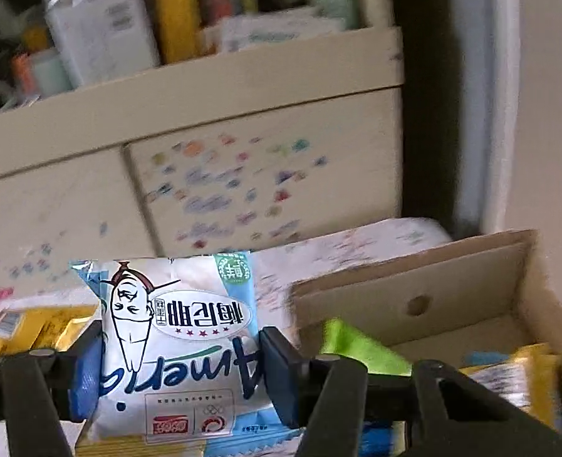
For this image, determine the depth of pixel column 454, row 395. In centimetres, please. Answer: roughly 8.3 cm
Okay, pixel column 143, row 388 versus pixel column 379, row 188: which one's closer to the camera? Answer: pixel column 143, row 388
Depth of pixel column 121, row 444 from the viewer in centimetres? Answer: roughly 10.6 cm
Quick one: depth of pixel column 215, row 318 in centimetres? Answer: roughly 12.8 cm
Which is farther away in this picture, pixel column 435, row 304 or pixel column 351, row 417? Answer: pixel column 435, row 304
